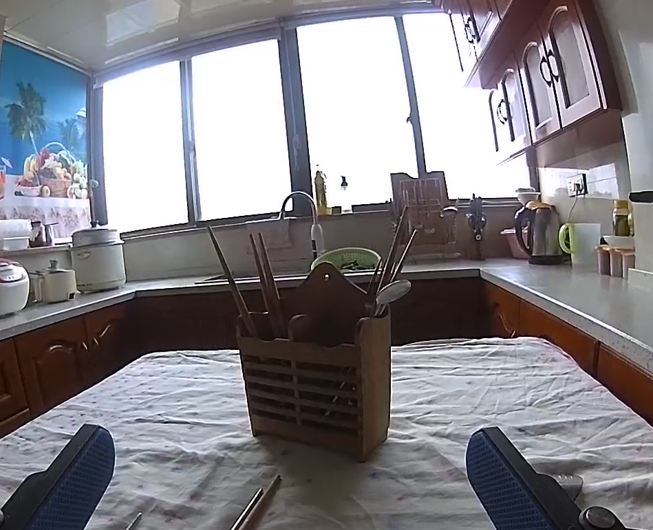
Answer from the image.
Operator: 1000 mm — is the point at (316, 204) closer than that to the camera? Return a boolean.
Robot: false
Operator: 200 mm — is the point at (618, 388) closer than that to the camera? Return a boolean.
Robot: false
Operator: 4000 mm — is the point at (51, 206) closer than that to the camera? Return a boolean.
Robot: true
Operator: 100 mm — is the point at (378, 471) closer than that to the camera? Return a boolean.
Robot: false
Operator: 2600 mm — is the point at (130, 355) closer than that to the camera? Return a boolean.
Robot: true
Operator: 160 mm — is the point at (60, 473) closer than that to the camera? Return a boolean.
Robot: true
